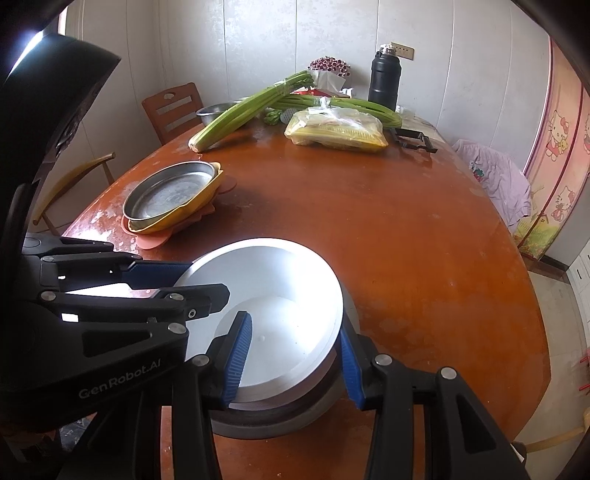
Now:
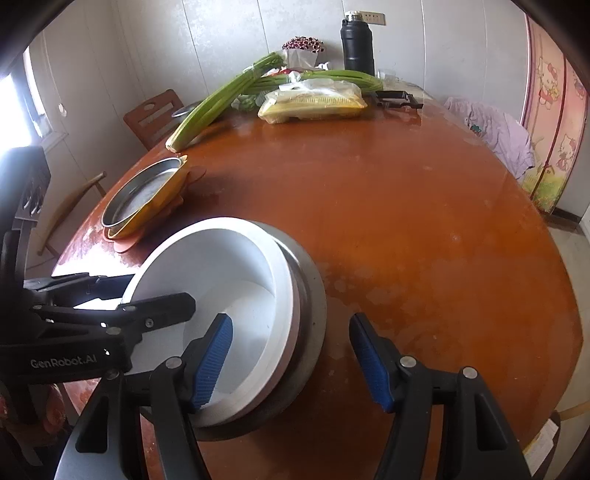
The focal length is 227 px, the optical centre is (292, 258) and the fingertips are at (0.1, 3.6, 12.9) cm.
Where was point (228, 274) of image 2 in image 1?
[268, 291]
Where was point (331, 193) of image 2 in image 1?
[352, 228]
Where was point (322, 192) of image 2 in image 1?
[344, 225]
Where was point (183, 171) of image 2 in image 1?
[218, 180]
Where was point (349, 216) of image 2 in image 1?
[368, 252]
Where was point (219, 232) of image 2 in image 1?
[271, 250]
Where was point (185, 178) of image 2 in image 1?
[217, 187]
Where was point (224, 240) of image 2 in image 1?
[272, 258]
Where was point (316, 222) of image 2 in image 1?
[340, 254]
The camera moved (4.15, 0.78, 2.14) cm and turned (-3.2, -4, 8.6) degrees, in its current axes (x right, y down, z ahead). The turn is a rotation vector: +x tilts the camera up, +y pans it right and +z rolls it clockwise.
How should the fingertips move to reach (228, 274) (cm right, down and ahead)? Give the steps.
Same point in image 1: (268, 291)
Lens distortion: small
With the camera's turn undone = (268, 291) rotated by (3.2, 4, -8.6) degrees = (288, 280)
Parallax in x = 288 - 228 = 60 px
Pixels from centre = 288 - 292 = -4 px
Depth = (focal length * move right - pixels from centre * move ahead) / parallax = (227 * 4.15 - (-4) * 2.14) / 60 = (942.05 - (-8.56)) / 60 = 950.61 / 60 = 15.8 cm
Right of the camera ~ -4.6 cm
Down from the camera ~ 1.2 cm
Offset = (right, down, depth) - fingertips = (-4.6, 1.2, 15.8) - (0.1, 3.6, 12.9) = (-4.7, -2.4, 2.9) cm
Between the fingers? no
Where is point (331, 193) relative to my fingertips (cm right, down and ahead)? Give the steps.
Same point in image 1: (352, 228)
Lens distortion: small
With the camera's turn undone = (352, 228) rotated by (3.2, 4, -8.6) degrees = (364, 204)
Parallax in x = 364 - 331 = 33 px
Pixels from centre = 364 - 292 = 72 px
Depth = (focal length * move right - pixels from centre * move ahead) / parallax = (227 * 4.15 - 72 * 2.14) / 33 = (942.05 - 154.08) / 33 = 787.97 / 33 = 23.9 cm
Right of the camera ~ 4.3 cm
Down from the camera ~ -7.1 cm
Offset = (right, down, depth) - fingertips = (4.3, -7.1, 23.9) - (0.1, 3.6, 12.9) = (4.2, -10.7, 11.0) cm
Between the fingers? no
